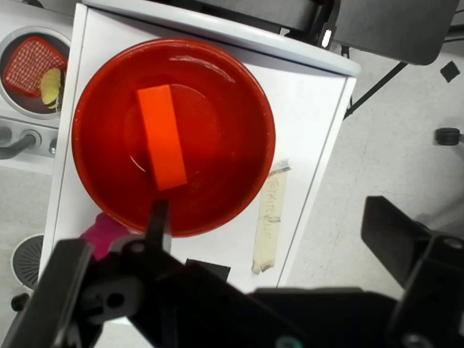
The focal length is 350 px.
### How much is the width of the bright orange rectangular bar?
Approximately 29 mm

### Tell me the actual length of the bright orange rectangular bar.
Approximately 90 mm

